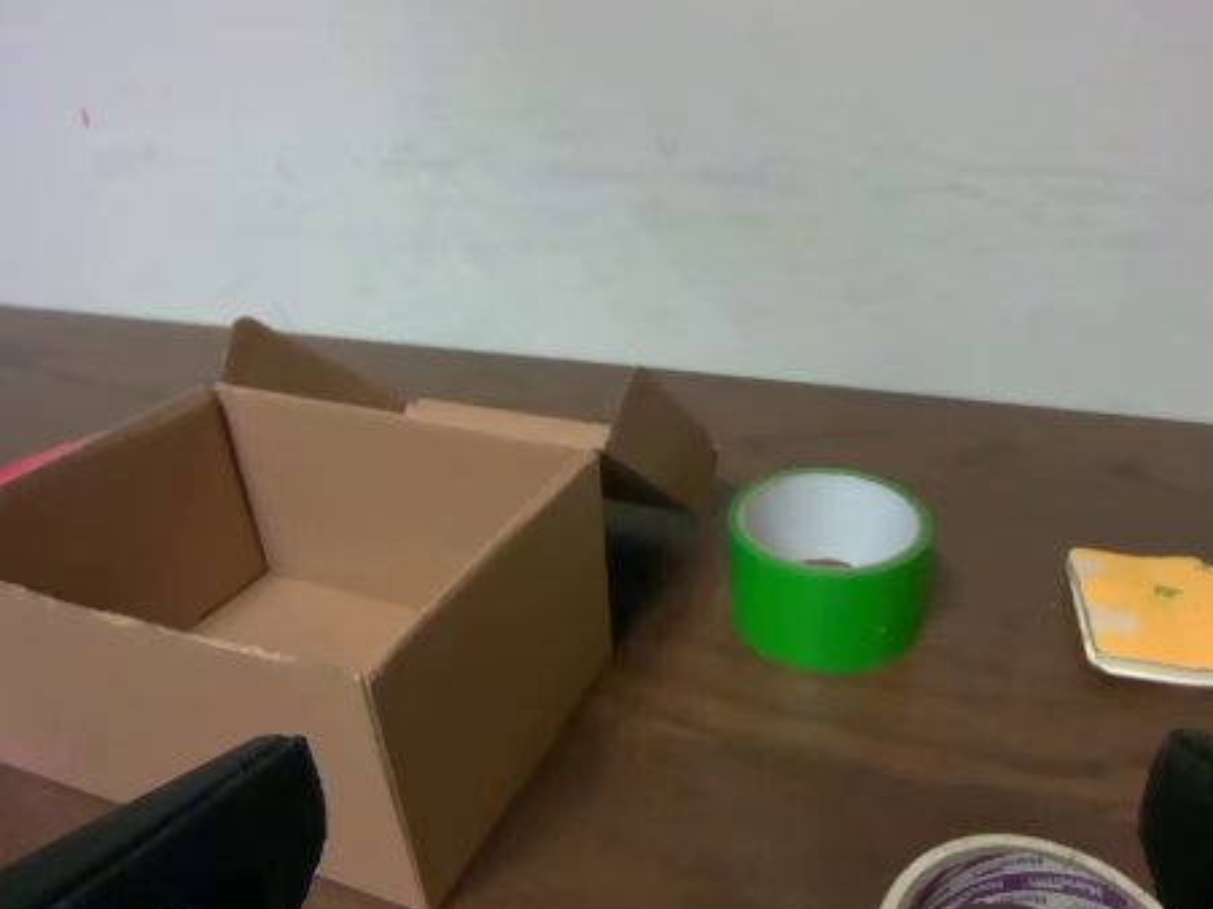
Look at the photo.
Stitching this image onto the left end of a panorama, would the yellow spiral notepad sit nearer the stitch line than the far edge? yes
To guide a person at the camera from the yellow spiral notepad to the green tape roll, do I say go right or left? left
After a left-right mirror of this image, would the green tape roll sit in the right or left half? left
